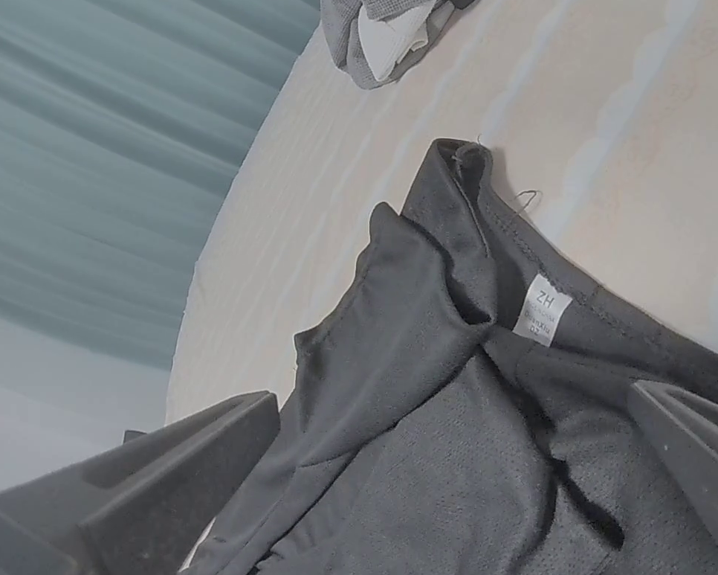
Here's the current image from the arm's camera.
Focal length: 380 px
Along the camera's viewing axis, the spot at pixel (x=190, y=134) is 154.7cm out.
The spot at pixel (x=331, y=437) lies at roughly 21.6cm from the camera.
Between the spot at pixel (x=662, y=73) and the spot at pixel (x=217, y=269), the one more in the foreground is the spot at pixel (x=662, y=73).
The depth of the spot at pixel (x=94, y=228) is 179.2cm.
distance from the spot at pixel (x=662, y=73) to the spot at pixel (x=94, y=228) is roughly 223.2cm
The spot at pixel (x=399, y=331) sits deeper in the scene than the spot at pixel (x=532, y=500), by 7.0cm.
